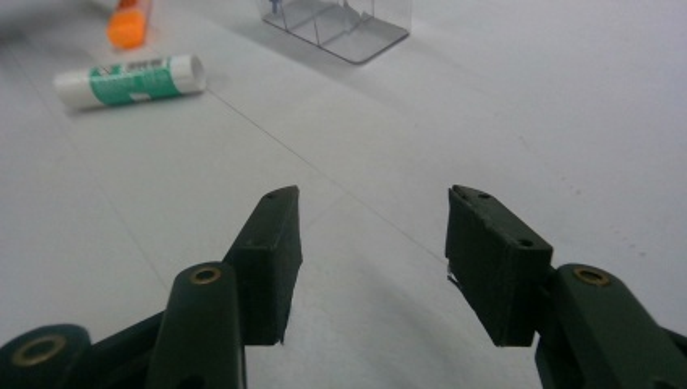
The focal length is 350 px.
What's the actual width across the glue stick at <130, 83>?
25 mm
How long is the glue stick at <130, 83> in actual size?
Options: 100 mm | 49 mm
100 mm
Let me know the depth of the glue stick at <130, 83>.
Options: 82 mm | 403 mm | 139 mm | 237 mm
237 mm
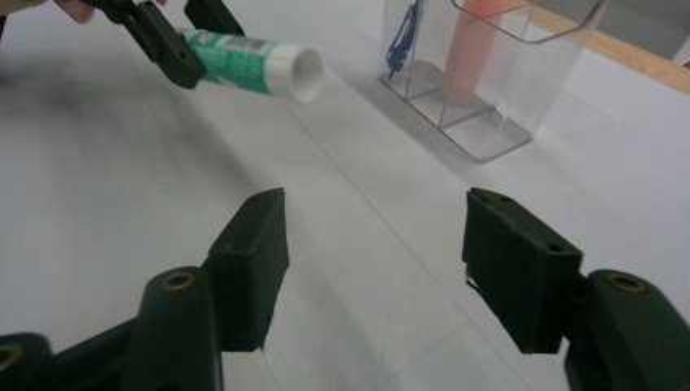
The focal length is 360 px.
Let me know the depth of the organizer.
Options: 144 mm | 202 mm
202 mm
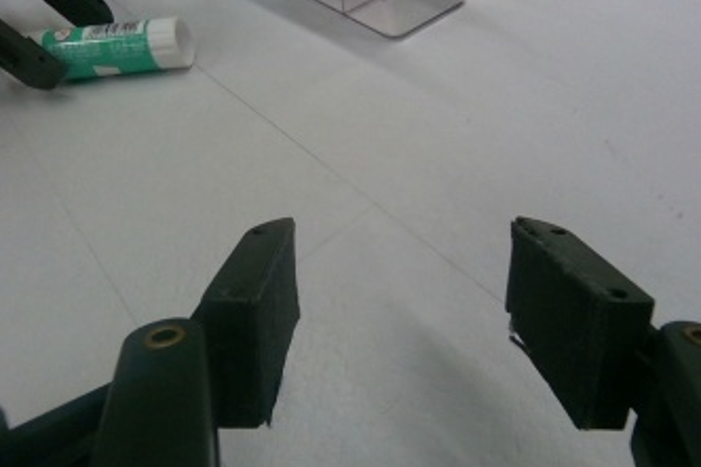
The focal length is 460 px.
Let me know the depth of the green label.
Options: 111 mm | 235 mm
235 mm
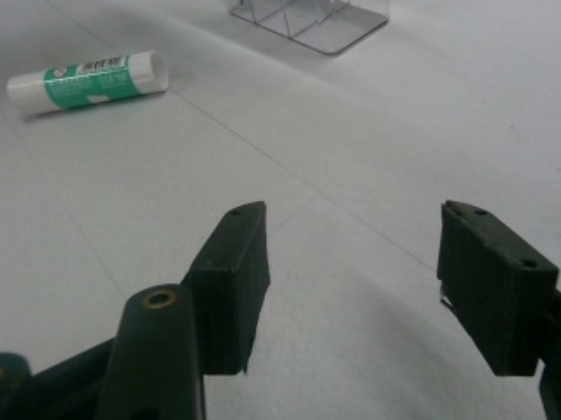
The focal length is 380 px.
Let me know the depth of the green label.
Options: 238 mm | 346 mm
238 mm
